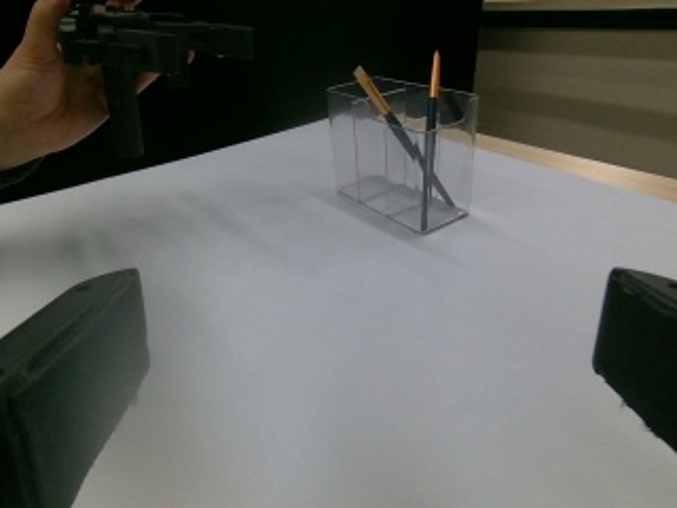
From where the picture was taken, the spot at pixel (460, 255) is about 342 millimetres away.
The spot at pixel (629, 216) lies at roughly 372 millimetres from the camera.
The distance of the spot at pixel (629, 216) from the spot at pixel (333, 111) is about 260 millimetres.
